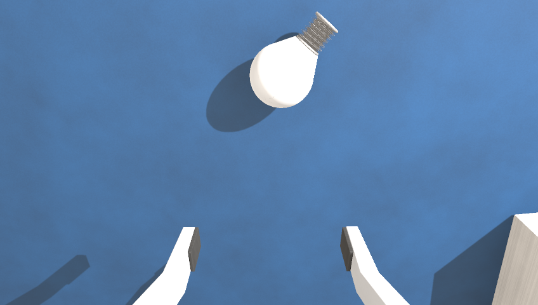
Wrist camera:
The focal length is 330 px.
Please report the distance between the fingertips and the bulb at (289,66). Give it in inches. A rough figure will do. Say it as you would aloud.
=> four inches
